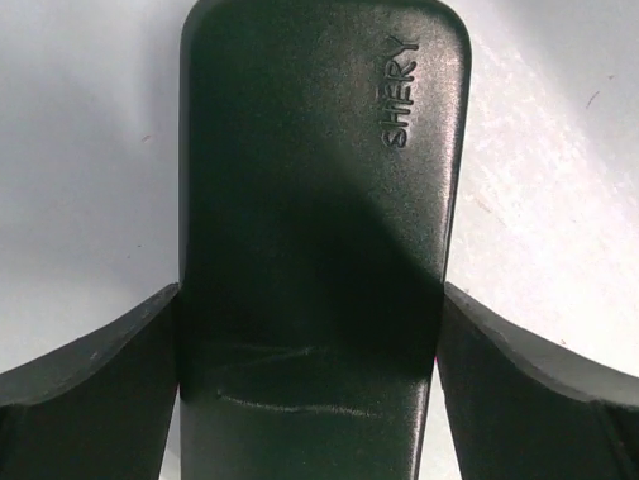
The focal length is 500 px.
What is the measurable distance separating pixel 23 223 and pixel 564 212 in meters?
0.167

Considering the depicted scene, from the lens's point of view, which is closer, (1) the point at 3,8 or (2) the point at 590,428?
(2) the point at 590,428

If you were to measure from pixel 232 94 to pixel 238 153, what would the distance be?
0.55 inches

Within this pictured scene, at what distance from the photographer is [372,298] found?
5.10 inches

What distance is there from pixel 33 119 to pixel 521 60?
14.1 cm

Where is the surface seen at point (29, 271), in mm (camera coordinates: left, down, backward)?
(89, 10, -151)

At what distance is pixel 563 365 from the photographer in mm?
85

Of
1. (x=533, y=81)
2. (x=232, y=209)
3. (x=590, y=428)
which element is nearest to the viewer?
(x=590, y=428)

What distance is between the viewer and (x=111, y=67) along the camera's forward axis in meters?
0.135

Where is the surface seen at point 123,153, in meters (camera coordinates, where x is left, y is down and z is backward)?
(0.057, -0.025, -0.142)

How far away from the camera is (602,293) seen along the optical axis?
0.541 ft

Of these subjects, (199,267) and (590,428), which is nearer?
(590,428)

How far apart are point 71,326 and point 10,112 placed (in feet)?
0.220

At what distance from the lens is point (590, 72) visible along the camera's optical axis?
14.3 cm

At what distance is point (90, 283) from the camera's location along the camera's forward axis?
0.153 meters

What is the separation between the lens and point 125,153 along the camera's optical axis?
143mm

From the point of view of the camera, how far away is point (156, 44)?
0.441 ft

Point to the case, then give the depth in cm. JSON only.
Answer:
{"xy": [319, 147], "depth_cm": 11.9}
